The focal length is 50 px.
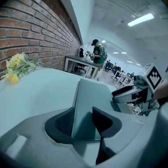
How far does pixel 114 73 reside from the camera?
12.280 feet

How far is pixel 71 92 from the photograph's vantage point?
0.161m

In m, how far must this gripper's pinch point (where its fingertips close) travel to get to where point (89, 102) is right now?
0.016

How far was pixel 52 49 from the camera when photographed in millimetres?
496

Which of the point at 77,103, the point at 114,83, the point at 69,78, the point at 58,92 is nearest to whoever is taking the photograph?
the point at 77,103

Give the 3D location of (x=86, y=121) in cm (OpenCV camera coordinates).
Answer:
(0.6, 8.2, 9.3)

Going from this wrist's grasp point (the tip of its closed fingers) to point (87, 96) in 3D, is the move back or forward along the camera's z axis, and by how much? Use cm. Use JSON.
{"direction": "forward", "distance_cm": 2.5}

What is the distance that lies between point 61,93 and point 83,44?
2.869 m

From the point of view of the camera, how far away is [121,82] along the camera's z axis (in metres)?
3.304

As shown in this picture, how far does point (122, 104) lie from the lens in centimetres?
14.6

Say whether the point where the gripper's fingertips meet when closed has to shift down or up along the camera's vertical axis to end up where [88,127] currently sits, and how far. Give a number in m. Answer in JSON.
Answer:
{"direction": "down", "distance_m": 0.039}

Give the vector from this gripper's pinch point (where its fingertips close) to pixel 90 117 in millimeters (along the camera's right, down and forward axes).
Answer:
(7, 25, -11)

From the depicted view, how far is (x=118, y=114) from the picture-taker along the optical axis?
5.5 cm

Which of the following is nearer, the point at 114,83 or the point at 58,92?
the point at 58,92

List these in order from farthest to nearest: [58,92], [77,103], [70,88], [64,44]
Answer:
[64,44]
[70,88]
[58,92]
[77,103]

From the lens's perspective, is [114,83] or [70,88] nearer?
[70,88]

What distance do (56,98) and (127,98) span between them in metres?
0.212

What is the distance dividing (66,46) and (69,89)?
42.61 inches

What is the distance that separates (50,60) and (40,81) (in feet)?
1.902

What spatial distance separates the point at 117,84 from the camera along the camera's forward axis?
2.952m

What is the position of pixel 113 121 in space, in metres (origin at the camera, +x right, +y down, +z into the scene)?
(0.034, 0.044, 0.045)

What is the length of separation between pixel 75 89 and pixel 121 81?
14.679 feet

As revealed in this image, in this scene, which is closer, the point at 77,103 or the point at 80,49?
the point at 77,103

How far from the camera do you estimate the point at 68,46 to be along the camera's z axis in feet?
3.089

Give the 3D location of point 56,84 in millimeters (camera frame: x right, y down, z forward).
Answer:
(-99, 3, 169)

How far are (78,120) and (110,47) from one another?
15.425 feet
